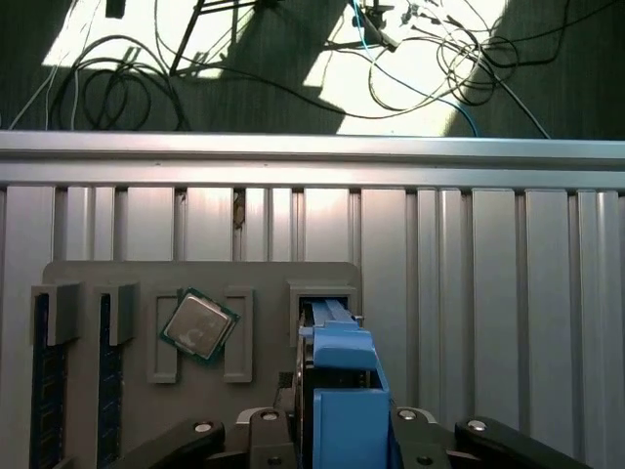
Of the spot at pixel column 593, row 113 and the spot at pixel column 181, row 301, the more distant from the viewpoint is the spot at pixel column 593, row 113.
From where the picture was taken, the spot at pixel column 60, row 109 is about 108.7 cm away.
The distance from the camera to the spot at pixel column 187, row 78 exceeds that to the spot at pixel column 190, row 263 by 85.9 cm.
Relative to the camera, the spot at pixel column 77, row 327 sits at a depth of 24.2 cm.
The camera is separated from the spot at pixel column 399, row 163 by 27.3 cm.
